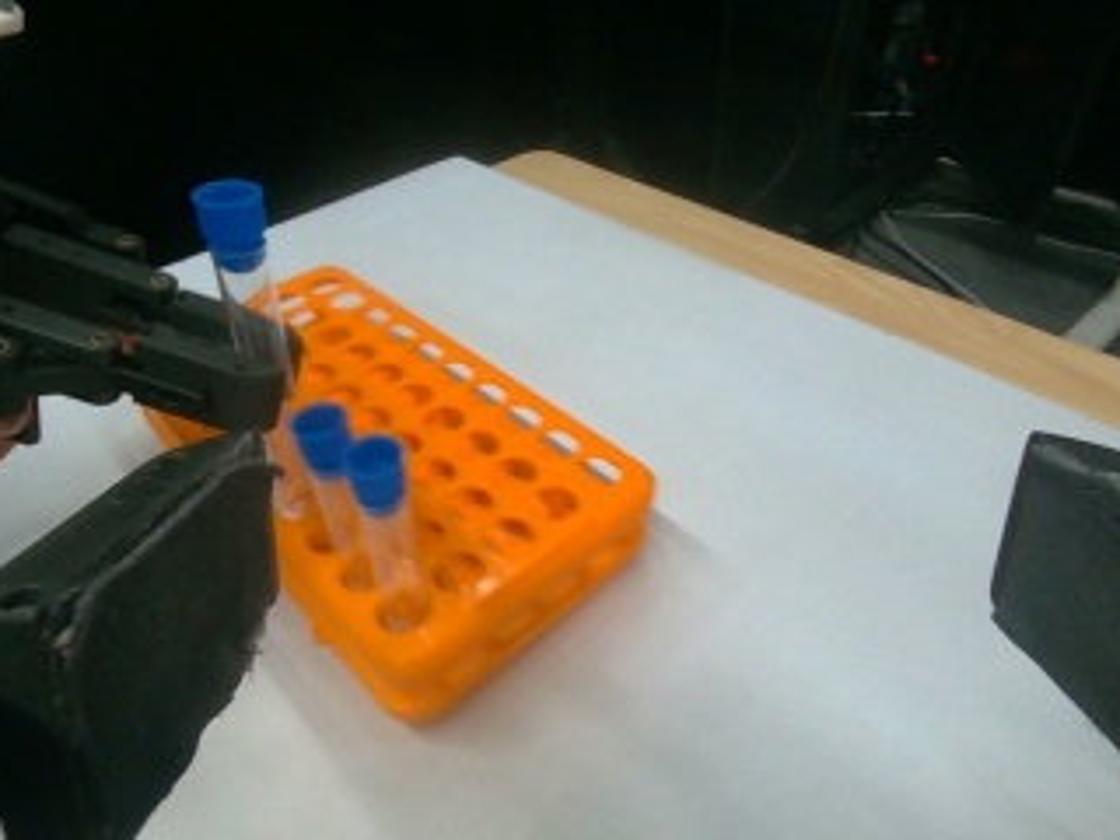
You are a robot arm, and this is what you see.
Tell me the distance between the blue-capped test tube located at [323, 425] and the orange rack located at [533, 495]. Use inches. Leave out the unit.

3.7

